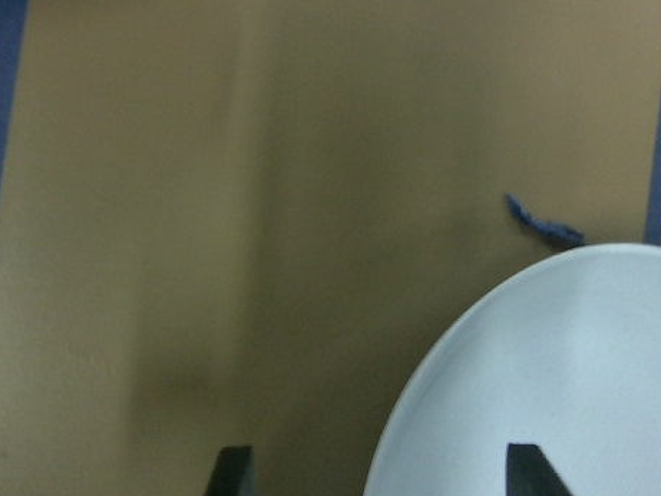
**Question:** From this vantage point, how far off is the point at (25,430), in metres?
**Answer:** 0.192 metres

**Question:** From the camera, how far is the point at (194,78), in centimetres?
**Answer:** 20.7 centimetres

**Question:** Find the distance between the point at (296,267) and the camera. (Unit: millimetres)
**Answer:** 220 millimetres

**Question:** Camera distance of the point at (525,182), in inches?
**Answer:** 9.8 inches

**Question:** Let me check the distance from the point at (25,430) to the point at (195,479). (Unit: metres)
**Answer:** 0.053 metres

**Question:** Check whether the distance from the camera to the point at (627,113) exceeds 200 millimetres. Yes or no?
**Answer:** yes

